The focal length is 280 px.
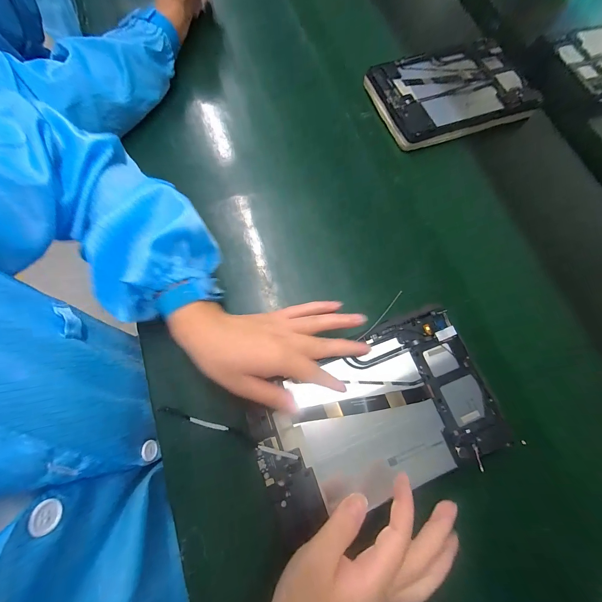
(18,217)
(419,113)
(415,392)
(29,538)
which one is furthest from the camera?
(419,113)

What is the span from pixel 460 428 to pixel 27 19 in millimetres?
868

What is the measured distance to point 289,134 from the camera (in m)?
0.43

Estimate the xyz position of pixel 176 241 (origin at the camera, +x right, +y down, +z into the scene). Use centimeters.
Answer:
(-11.1, -5.3, 25.0)

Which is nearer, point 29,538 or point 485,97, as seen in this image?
point 29,538

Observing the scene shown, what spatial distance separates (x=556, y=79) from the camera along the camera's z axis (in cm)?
48.5

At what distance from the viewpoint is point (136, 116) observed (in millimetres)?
380

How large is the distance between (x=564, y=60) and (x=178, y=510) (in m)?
0.86

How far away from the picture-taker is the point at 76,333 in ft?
0.82

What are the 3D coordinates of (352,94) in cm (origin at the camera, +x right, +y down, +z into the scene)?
(8.1, -32.3, 43.5)

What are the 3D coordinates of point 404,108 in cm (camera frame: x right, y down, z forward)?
(15.4, -28.6, 41.4)

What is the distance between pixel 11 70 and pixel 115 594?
514 mm

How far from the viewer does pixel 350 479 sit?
0.26 m

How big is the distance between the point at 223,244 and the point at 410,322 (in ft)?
0.80

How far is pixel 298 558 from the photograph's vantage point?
204 millimetres

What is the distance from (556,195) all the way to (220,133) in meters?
0.61

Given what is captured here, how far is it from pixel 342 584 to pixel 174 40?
0.65 meters

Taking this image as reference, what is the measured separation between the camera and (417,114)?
415 mm

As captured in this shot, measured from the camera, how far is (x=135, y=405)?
28.7 cm

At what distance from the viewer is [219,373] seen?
0.24m

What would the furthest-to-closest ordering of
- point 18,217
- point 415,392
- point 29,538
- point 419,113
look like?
1. point 419,113
2. point 415,392
3. point 18,217
4. point 29,538

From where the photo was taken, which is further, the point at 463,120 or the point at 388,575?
the point at 463,120

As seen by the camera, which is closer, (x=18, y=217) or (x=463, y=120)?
(x=18, y=217)
